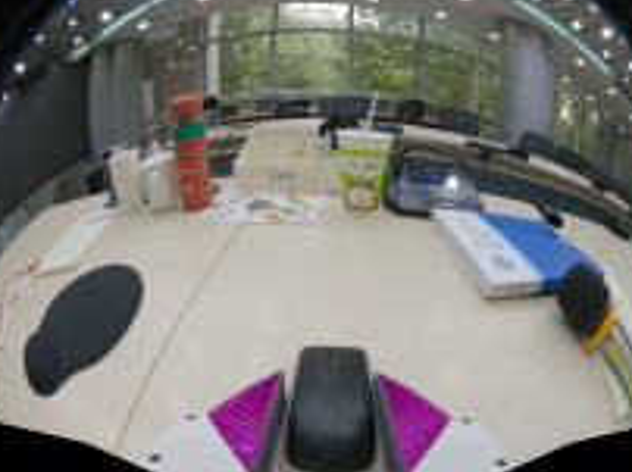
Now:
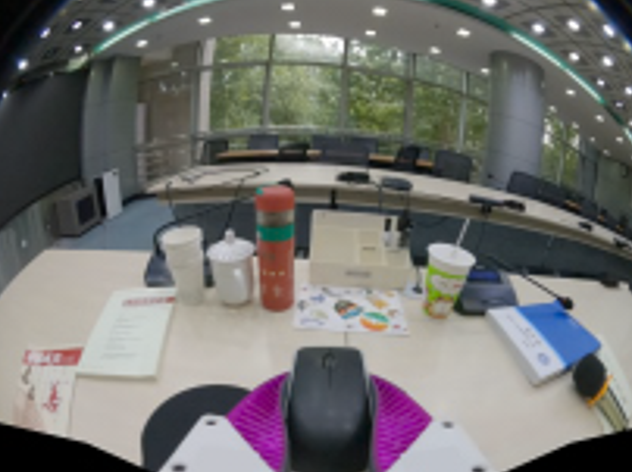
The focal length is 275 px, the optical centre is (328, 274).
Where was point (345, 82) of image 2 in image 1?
[352, 47]
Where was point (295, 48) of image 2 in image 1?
[301, 17]
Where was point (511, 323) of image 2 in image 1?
[463, 223]
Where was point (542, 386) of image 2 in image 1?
[503, 301]
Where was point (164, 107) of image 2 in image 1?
[172, 81]
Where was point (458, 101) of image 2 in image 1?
[471, 66]
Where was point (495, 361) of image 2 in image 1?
[427, 259]
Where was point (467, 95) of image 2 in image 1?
[480, 60]
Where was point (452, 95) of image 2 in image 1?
[466, 61]
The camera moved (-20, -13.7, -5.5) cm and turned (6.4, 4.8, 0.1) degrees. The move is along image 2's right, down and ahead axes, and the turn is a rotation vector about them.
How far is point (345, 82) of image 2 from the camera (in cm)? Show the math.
In image 1: (352, 47)
Lens distortion: too large to triangulate
Estimated depth ≈ 414.5 cm
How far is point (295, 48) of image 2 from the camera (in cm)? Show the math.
In image 1: (301, 17)
Lens distortion: too large to triangulate
Estimated depth ≈ 368.2 cm
